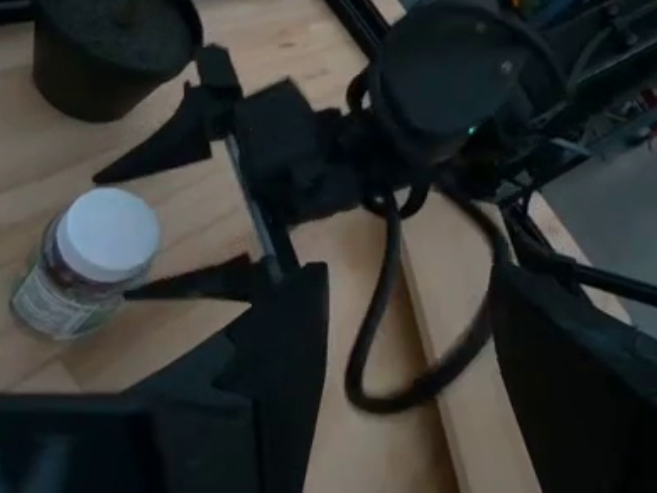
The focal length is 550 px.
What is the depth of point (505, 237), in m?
0.700
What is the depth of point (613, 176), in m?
3.598
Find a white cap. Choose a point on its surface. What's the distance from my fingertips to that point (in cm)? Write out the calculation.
Where the fingertips would meet: at (414, 290), depth: about 11.0 cm
White cap: at (110, 228), depth: about 29.6 cm
Forward = object depth - fingertip depth = 29.6 - 11.0 = 18.6 cm
Right of the fingertips: about -14.7 cm
Down from the fingertips: about 0.0 cm
Total distance = sqrt(forward^2 + right^2 + down^2) = sqrt(18.6^2 + (-14.7)^2 + 0.0^2) = 23.7 cm
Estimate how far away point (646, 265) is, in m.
3.253
